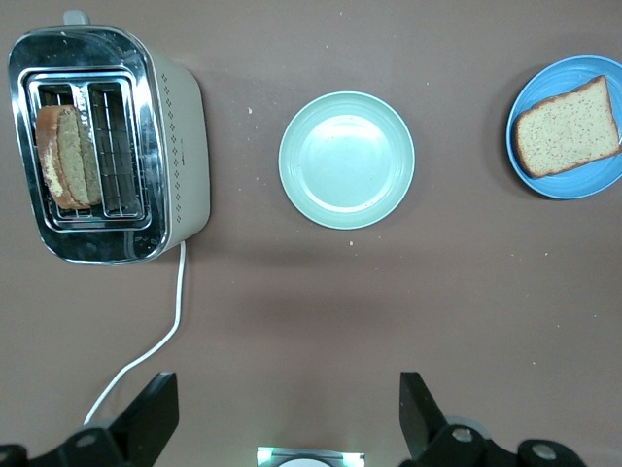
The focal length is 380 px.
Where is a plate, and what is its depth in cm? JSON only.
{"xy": [346, 155], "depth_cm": 56.4}
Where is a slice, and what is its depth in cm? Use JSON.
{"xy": [569, 131], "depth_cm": 53.7}
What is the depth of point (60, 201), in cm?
37.4
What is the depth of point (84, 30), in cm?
37.2
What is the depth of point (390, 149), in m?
0.557
